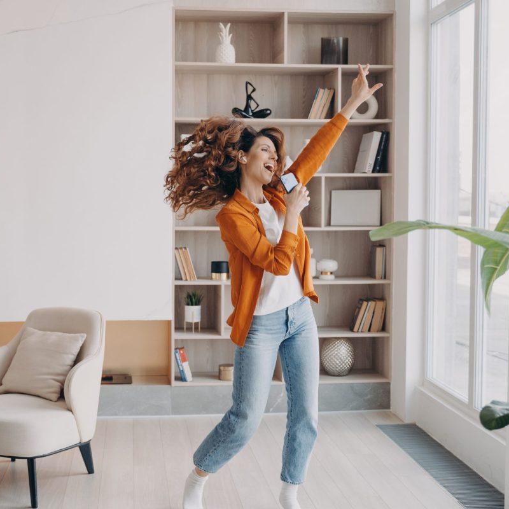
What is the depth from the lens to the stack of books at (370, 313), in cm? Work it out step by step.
Edge pixels: (353, 318), (385, 318)
True size across the view ≈ 20.4 cm
Size in pixels = 385 − 353 = 32 px
Focal length ≈ 740 px
Distance from the camera = focal length × true size ÷ size in pixels = 740 × 20.4 ÷ 32 = 471.7 cm
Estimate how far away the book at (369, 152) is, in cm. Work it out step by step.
Edge pixels: (373, 131), (362, 173)
True size across the view ≈ 27.0 cm
Size in pixels = √((373 − 362)² + (173 − 131)²) = 43 px
Distance from the camera = focal length × true size ÷ size in pixels = 740 × 27.0 ÷ 43 = 464.7 cm
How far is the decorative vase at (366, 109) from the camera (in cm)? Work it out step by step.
Edge pixels: (374, 95), (351, 119)
True size across the view ≈ 20.4 cm
Size in pixels = √((374 − 351)² + (119 − 95)²) = 33 px
Distance from the camera = focal length × true size ÷ size in pixels = 740 × 20.4 ÷ 33 = 457.5 cm
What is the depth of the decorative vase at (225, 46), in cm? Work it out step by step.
Edge pixels: (227, 23), (227, 63)
True size across the view ≈ 24.7 cm
Size in pixels = 63 − 23 = 40 px
Distance from the camera = focal length × true size ÷ size in pixels = 740 × 24.7 ÷ 40 = 456.9 cm
